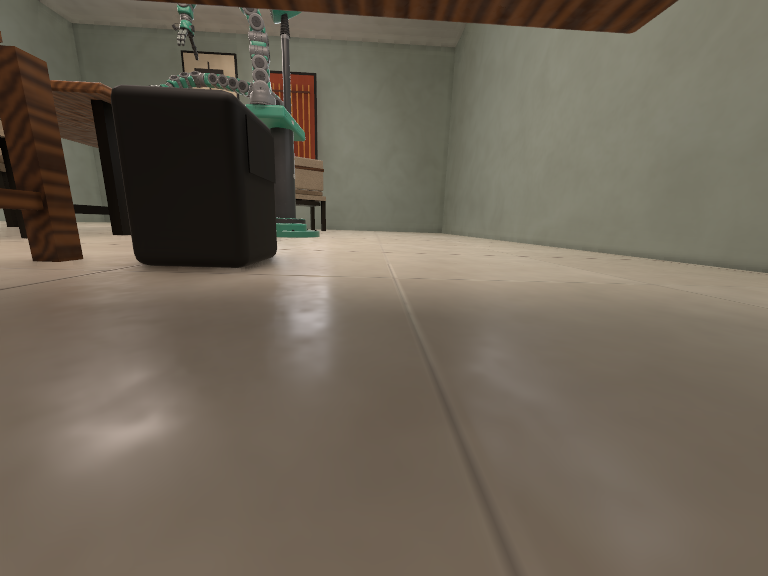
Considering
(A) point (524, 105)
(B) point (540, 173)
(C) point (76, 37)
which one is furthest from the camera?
(C) point (76, 37)

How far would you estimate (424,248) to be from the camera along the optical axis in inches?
59.70

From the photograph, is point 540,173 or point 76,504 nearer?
point 76,504

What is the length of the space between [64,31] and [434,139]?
587.9cm

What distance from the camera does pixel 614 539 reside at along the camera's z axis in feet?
0.36

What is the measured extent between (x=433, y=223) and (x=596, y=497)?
17.805 feet

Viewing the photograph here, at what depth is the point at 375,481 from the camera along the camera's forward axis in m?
0.13

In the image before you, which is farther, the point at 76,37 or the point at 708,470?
the point at 76,37

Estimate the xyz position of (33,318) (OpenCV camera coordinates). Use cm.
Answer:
(-38.4, 3.3, 31.6)

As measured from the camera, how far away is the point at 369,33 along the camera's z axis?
4.47m

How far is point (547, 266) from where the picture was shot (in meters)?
0.93

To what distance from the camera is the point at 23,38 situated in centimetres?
385.6

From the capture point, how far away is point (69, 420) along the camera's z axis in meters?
0.16

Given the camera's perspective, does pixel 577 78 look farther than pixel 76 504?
Yes

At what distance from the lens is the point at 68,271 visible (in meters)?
0.58

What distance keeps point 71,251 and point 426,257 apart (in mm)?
1005

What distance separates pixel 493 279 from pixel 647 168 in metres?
1.35

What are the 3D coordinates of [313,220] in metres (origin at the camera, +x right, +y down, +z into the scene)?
(-1.096, -1.049, 4.494)

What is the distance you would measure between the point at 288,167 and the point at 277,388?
2313mm

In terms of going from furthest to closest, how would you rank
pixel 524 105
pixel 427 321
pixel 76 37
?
pixel 76 37 > pixel 524 105 > pixel 427 321

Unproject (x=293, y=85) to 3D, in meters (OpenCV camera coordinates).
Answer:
(-1.462, -3.272, 4.670)

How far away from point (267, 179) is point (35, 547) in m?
0.79

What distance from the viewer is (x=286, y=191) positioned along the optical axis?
2.21m
